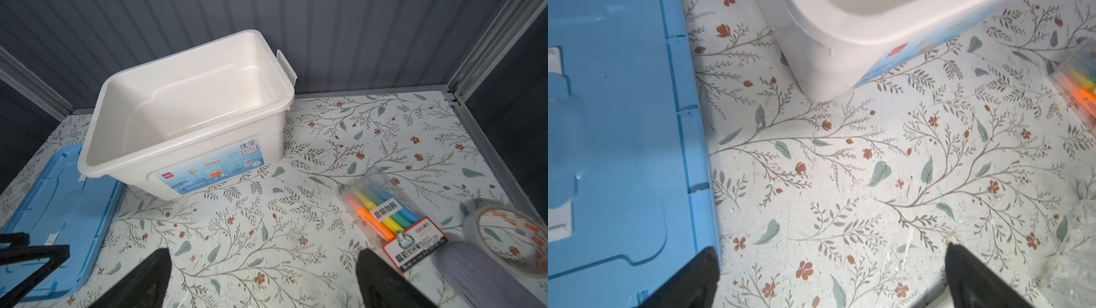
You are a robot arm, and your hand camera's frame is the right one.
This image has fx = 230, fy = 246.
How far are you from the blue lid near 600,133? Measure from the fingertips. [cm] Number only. 25
